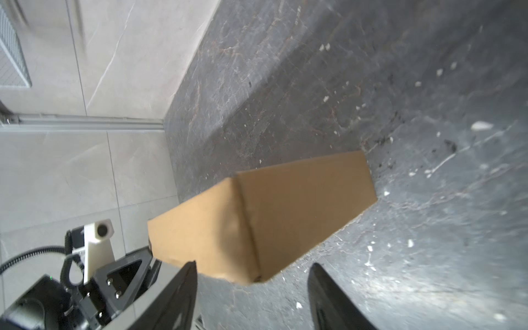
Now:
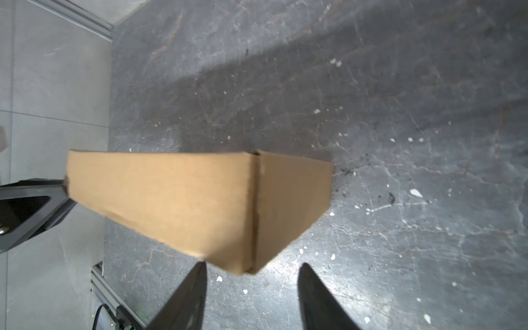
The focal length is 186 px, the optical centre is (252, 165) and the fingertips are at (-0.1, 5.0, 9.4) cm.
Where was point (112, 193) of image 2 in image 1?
[170, 243]
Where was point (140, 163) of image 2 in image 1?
[178, 213]
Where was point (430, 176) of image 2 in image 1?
[490, 97]
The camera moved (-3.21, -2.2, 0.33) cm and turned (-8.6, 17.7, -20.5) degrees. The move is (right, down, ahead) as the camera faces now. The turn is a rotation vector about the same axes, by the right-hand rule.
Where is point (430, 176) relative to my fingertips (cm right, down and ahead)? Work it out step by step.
Same point in image 1: (490, 97)
Lens distortion: small
Without the rotation = (490, 97) rotated by (8.6, -17.7, 20.5) degrees = (393, 147)
Parallax in x = 393 − 430 = -37 px
Pixels from centre = 393 − 252 = 141 px
Depth = (focal length × move right − pixels from centre × move ahead) ÷ parallax = (186 × (-3.21) − 141 × 0.33) ÷ (-37) = (-597.06 − 46.53) ÷ (-37) = -643.59 ÷ (-37) = 17.4 cm
Right of the camera ≈ 16.8 cm
Down from the camera ≈ 0.9 cm
From the fingertips = (right, down, depth) − fingertips = (16.8, 0.9, 17.4) − (-0.1, 5.0, 9.4) = (16.9, -4.1, 8.0) cm
Between the fingers? no
